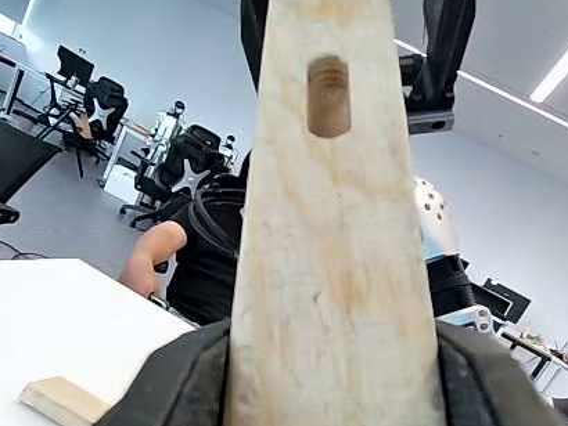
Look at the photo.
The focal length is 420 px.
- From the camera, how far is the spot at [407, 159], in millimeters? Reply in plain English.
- The spot at [407, 159] lies at roughly 102 mm from the camera.
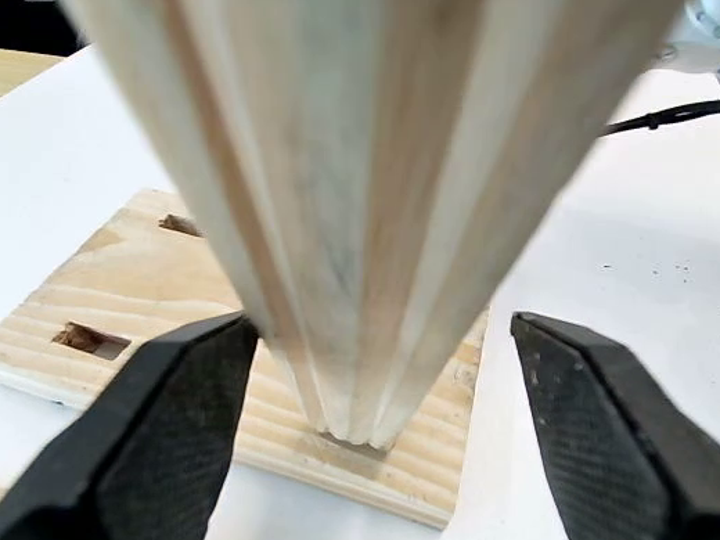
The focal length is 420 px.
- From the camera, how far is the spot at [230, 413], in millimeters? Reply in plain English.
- The spot at [230, 413] lies at roughly 81 mm from the camera.
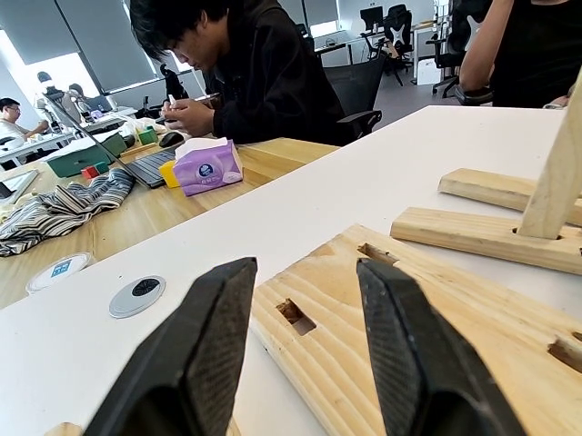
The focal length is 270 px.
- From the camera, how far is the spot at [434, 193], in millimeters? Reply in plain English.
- The spot at [434, 193] lies at roughly 323 mm from the camera.
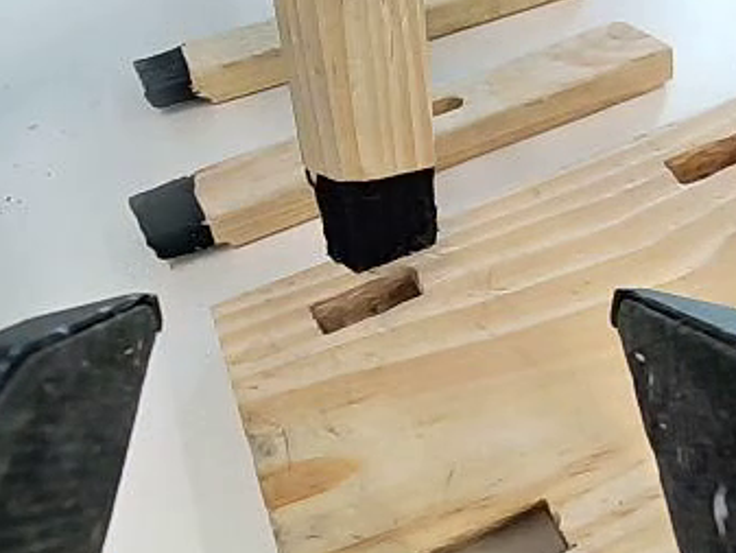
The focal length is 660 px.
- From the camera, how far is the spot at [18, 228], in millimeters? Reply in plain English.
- The spot at [18, 228] lies at roughly 308 mm from the camera.
